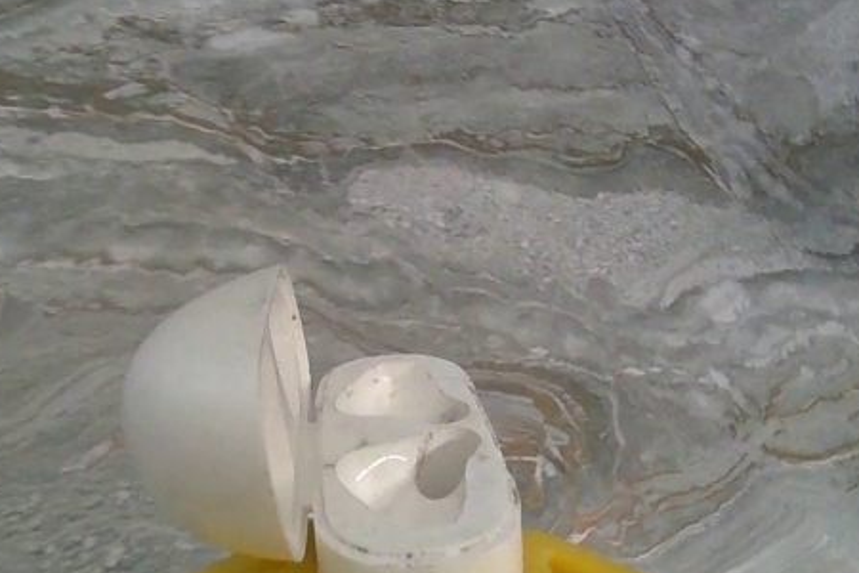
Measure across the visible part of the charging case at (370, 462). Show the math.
Actual size ≈ 2.9 cm
Opposite edges: (278, 558), (460, 370)
Size in the image = √((460 - 278)² + (558 - 370)²) = 262 px
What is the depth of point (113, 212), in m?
0.262
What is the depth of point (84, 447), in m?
0.211
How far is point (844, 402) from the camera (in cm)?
26.9
